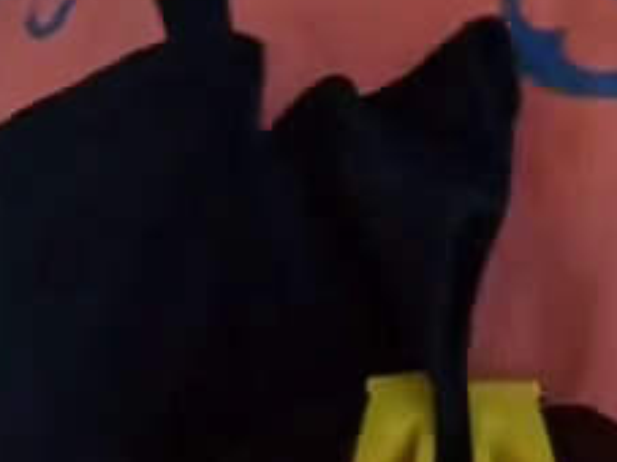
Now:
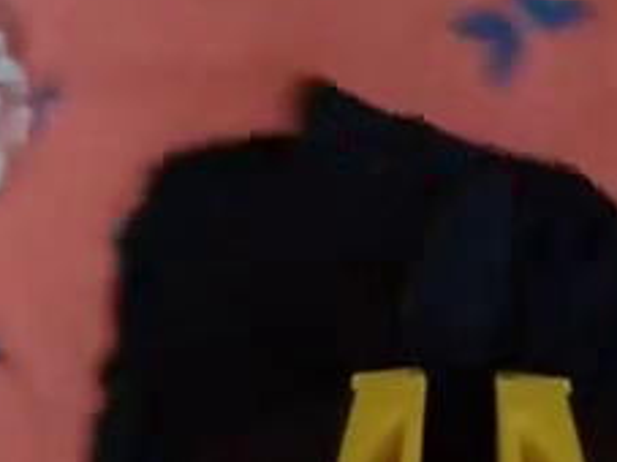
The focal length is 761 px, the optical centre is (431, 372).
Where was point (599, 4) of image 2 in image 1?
out of view
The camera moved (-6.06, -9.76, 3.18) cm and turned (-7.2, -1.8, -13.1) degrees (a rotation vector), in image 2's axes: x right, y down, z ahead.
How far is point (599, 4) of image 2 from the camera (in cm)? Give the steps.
Match in image 1: out of view, so can't triangulate
Estimated depth ~ 21.2 cm
